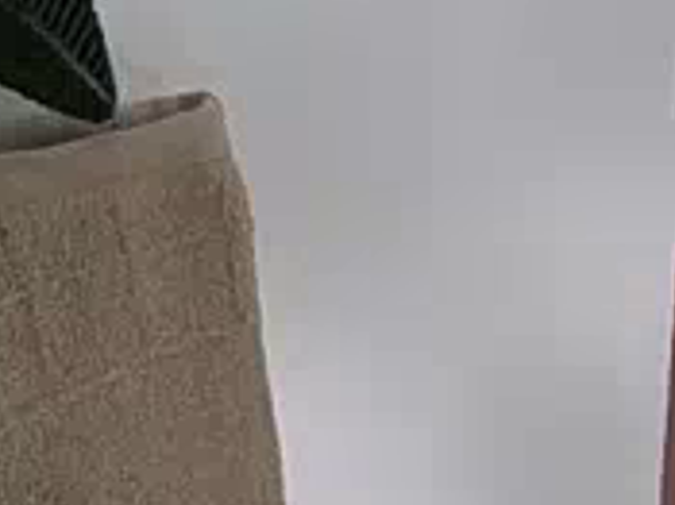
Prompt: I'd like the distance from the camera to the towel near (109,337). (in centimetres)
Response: 24.4 centimetres

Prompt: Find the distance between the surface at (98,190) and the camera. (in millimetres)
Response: 235 millimetres

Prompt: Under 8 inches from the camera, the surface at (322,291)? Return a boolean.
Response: false

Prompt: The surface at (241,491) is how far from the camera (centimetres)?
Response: 29.0 centimetres

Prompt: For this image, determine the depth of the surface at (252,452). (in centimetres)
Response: 29.1 centimetres

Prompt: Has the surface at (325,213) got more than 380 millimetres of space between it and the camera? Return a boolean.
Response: false

